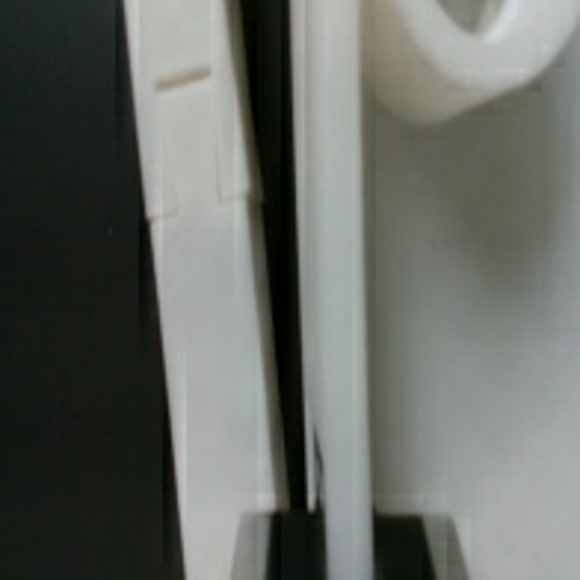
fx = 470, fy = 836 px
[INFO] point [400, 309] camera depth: 87 mm
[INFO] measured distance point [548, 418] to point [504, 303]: 15 mm
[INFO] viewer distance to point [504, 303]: 86 mm
